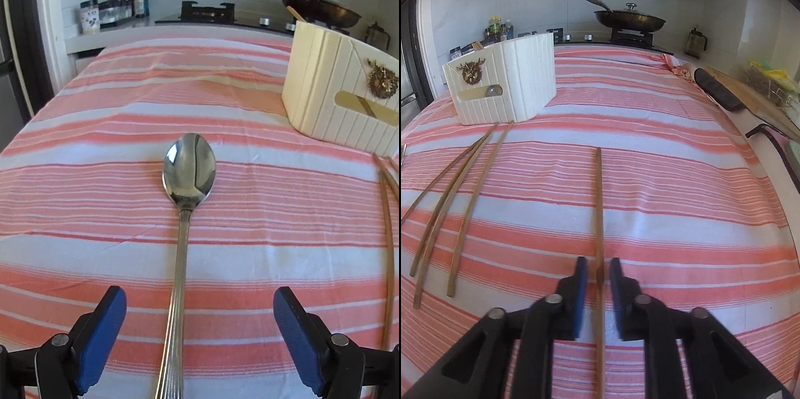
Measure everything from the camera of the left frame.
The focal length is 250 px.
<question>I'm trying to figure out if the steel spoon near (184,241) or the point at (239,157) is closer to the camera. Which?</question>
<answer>steel spoon near (184,241)</answer>
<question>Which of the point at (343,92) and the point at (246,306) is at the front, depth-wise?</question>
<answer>point at (246,306)</answer>
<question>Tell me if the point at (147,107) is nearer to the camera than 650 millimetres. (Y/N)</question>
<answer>Y</answer>
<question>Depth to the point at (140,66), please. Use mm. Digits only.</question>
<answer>409</answer>
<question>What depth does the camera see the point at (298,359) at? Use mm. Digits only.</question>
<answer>71</answer>
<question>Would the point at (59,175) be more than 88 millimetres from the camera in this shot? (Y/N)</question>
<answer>Y</answer>
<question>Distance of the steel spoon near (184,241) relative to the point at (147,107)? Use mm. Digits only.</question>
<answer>189</answer>
